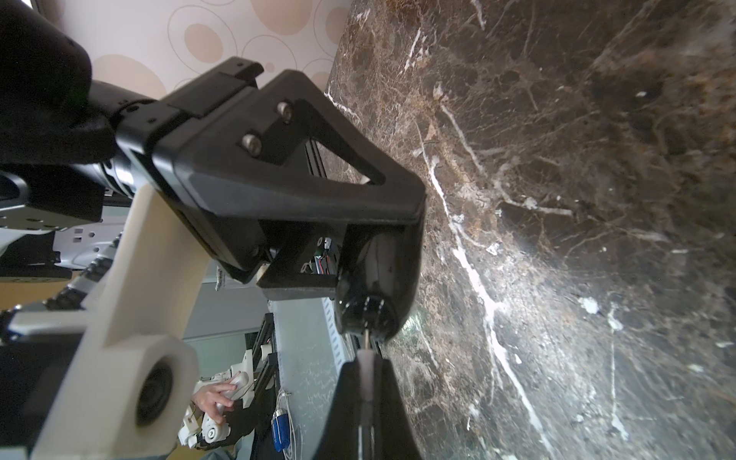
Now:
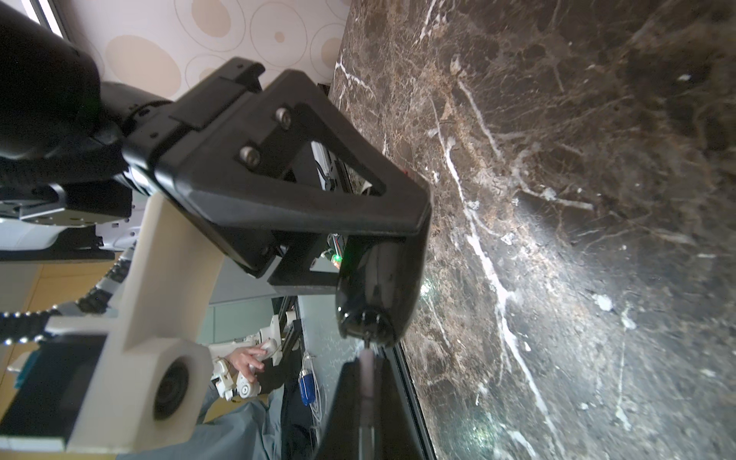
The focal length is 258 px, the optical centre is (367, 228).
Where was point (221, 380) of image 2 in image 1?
[184, 424]
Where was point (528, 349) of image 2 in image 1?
[519, 361]
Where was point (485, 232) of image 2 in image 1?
[471, 244]
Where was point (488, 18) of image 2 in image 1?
[467, 50]
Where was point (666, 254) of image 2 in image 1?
[643, 252]
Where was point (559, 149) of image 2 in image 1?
[537, 161]
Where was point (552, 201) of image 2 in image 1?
[534, 210]
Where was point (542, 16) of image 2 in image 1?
[515, 47]
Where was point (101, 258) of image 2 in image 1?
[56, 276]
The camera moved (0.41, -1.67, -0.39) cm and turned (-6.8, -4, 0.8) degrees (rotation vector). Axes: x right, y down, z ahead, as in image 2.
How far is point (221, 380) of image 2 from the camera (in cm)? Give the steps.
In image 1: (184, 424)
Lens distortion: small, but non-square pixels can throw off triangulation
Depth ~ 81.9 cm
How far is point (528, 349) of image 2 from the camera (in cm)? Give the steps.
In image 1: (519, 361)
Lens distortion: small, but non-square pixels can throw off triangulation
Depth ~ 18.0 cm
